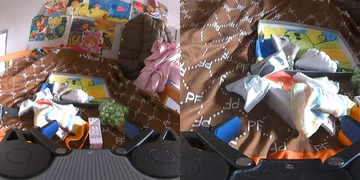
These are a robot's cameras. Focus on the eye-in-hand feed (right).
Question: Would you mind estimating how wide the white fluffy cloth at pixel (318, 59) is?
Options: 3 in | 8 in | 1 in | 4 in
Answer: 4 in

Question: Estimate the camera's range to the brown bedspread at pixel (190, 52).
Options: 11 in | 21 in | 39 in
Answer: 11 in

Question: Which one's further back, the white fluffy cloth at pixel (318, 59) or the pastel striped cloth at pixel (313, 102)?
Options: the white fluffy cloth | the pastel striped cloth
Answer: the white fluffy cloth

